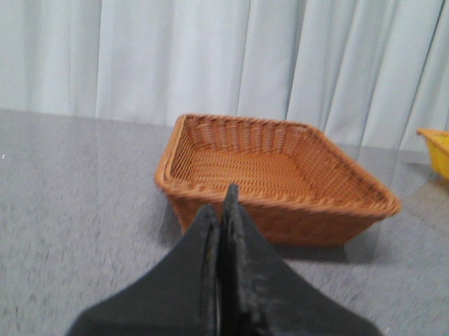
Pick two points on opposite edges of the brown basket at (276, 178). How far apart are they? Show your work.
True size ≈ 24.0 cm
Edges: (156, 170), (391, 192)
Size in the image = √((391 - 156)² + (192 - 170)²) = 236 px
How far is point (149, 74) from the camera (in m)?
0.759
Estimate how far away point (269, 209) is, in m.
0.311
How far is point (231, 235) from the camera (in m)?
0.094
